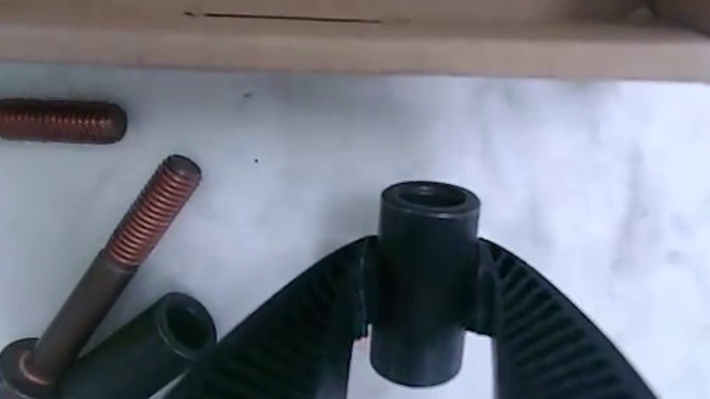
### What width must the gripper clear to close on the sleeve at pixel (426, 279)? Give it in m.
0.018 meters

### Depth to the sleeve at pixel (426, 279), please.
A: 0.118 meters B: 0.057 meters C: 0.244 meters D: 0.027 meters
A

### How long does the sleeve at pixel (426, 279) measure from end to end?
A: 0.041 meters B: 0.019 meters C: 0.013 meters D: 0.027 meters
A

